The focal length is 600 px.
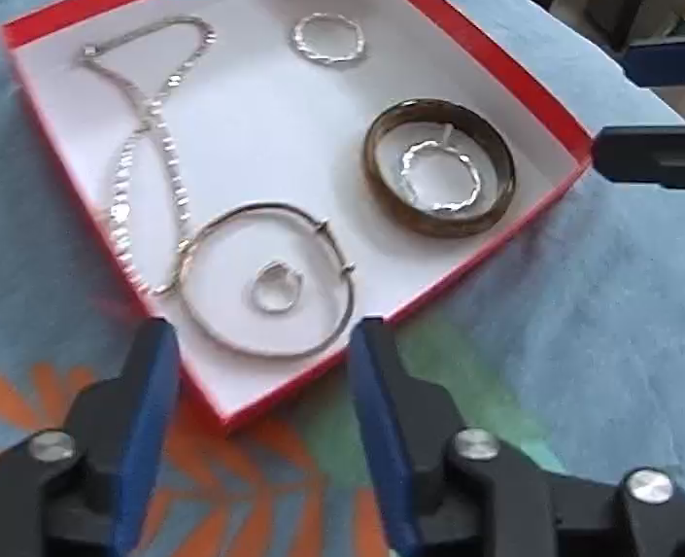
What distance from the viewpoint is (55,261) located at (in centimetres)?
22.0

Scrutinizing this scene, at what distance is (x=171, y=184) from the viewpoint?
0.248m

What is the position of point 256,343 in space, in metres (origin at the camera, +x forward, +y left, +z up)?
(0.225, 0.032, -0.025)

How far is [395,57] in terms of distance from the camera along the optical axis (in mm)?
308

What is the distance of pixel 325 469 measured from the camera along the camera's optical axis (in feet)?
0.676

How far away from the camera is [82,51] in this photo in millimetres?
265

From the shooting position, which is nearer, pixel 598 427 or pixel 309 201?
pixel 598 427

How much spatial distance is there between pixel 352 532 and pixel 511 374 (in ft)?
0.286

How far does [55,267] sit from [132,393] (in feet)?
0.498

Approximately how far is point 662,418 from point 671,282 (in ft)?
0.236

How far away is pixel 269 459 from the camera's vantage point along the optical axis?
0.203 meters

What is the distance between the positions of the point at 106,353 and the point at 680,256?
0.901 feet

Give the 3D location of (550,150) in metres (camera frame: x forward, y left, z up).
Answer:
(0.277, -0.104, 0.059)

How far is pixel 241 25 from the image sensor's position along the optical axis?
0.979 feet

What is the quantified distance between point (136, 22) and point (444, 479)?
28.1 cm

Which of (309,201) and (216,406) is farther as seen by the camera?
(309,201)

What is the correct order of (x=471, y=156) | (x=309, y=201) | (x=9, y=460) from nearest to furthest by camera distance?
(x=9, y=460), (x=309, y=201), (x=471, y=156)

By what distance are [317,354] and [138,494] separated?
149mm

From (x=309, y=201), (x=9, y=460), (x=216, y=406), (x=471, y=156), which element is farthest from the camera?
(x=471, y=156)

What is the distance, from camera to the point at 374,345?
11.4 cm

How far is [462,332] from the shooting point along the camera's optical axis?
23.7 centimetres

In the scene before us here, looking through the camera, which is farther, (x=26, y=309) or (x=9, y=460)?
(x=26, y=309)

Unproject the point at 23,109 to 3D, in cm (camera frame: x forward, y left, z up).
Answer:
(25.0, 15.4, 7.8)
